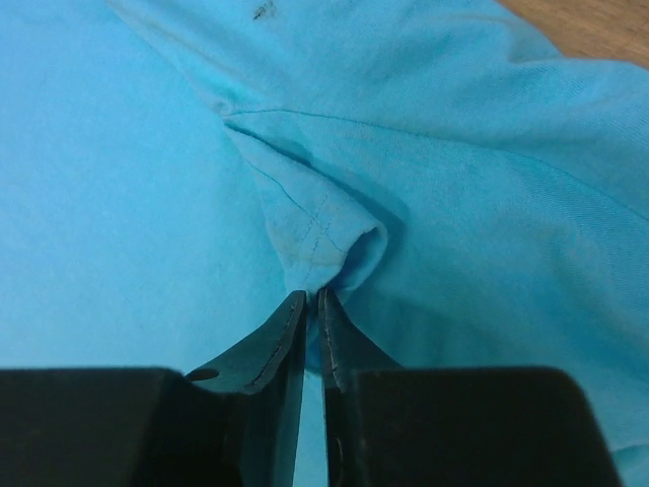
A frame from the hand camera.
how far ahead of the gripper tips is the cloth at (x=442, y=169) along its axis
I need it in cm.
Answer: 2.2 cm
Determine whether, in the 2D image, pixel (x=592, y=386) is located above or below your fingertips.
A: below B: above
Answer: A
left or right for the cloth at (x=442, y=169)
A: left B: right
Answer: B
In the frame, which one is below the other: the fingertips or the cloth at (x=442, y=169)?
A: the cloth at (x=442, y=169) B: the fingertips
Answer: B
